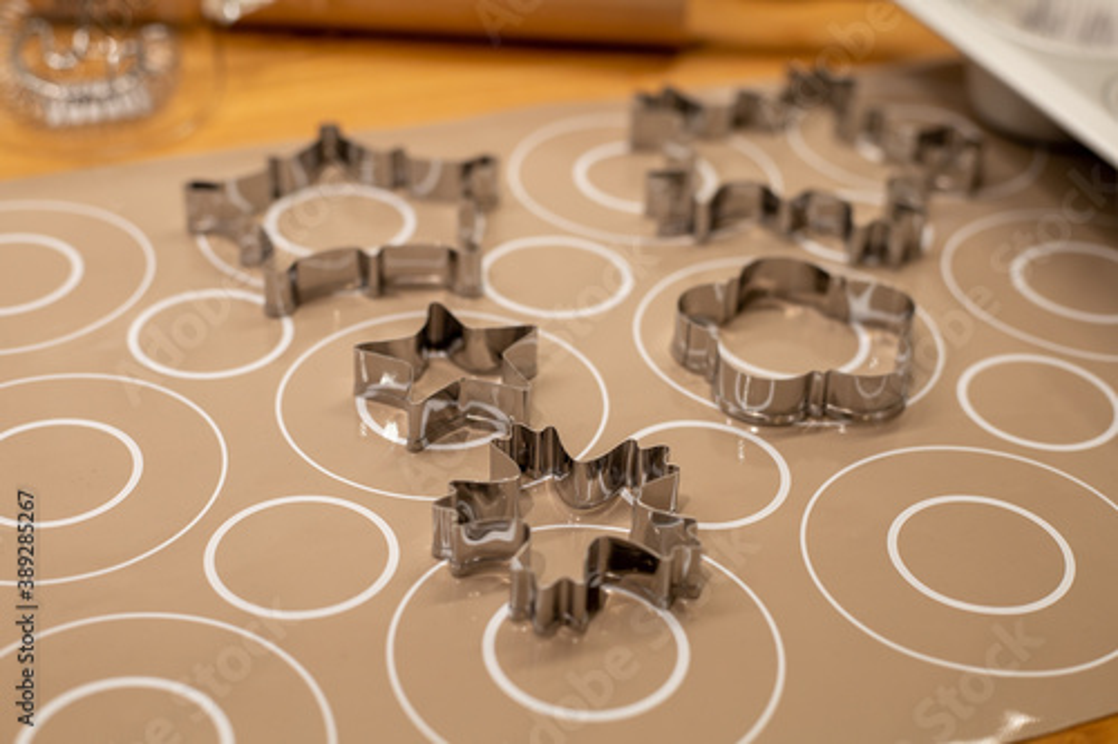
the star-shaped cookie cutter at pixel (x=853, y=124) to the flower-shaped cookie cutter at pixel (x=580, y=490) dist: 14.8 cm
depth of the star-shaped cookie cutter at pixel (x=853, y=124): 50.0 cm
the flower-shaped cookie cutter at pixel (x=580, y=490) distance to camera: 39.1 cm
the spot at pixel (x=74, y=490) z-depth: 38.8 cm
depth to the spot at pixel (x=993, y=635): 37.1 cm
